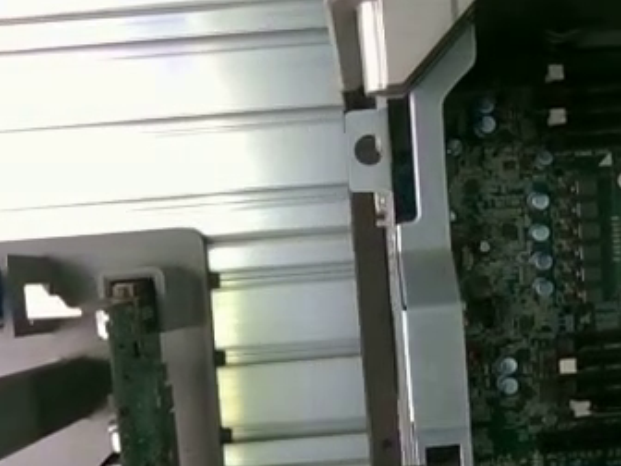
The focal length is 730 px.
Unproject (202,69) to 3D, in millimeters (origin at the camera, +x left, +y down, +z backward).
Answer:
(53, -81, -380)

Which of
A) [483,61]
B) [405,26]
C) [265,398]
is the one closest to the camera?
[405,26]

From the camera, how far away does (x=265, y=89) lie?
37.6 centimetres

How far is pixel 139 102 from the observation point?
0.384m

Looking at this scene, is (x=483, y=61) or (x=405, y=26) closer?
(x=405, y=26)

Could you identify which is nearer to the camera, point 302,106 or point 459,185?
point 459,185

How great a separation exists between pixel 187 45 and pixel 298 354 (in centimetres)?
16.5

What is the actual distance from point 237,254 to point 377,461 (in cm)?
12.5

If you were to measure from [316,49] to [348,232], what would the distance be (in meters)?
0.093

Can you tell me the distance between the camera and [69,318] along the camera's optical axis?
0.378 meters

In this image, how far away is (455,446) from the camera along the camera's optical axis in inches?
7.79

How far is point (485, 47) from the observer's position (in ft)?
1.096

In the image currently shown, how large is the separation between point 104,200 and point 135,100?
0.173ft

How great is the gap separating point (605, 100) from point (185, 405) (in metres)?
0.256

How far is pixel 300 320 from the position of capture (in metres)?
0.371

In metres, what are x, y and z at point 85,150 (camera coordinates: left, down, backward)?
(0.112, -0.041, -0.386)

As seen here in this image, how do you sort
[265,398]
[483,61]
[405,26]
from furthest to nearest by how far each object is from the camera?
[265,398], [483,61], [405,26]

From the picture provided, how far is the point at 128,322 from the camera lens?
308 mm

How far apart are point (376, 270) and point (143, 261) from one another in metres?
0.118

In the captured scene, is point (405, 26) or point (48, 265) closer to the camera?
point (405, 26)

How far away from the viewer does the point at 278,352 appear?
14.63 inches

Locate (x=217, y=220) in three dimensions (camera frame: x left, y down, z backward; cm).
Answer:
(4.6, -0.5, -37.7)

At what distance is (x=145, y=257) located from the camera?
1.233ft
